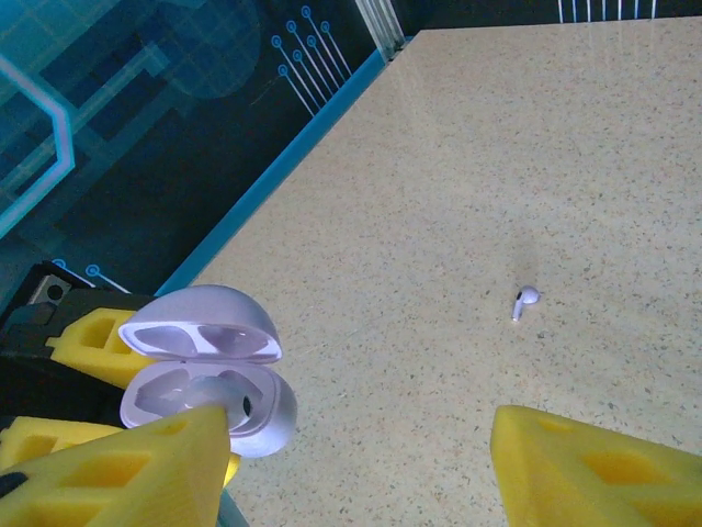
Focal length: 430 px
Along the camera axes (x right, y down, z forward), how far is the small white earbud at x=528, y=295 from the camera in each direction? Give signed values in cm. (15.1, 2.4, 36.9)
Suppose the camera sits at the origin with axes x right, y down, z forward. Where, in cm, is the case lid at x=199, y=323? (-3.9, 1.4, 11.0)
